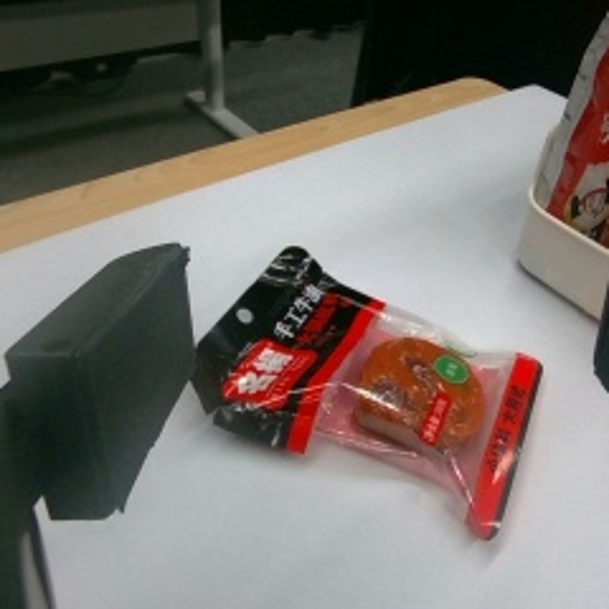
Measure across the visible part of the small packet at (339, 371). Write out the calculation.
Real span ≈ 15.2 cm
Edge pixels: (220, 320), (518, 447)
Span in the image = √((518 − 220)² + (447 − 320)²) = 324 px
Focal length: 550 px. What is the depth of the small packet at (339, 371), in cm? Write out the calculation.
Distance from the camera = focal length × real span ÷ span in the image = 550 × 15.2 ÷ 324 = 25.8 cm
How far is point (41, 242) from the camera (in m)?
0.328
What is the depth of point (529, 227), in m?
0.336
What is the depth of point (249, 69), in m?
2.188
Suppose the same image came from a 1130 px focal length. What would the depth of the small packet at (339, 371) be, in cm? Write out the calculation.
Distance from the camera = focal length × real span ÷ span in the image = 1130 × 15.2 ÷ 324 = 53.0 cm
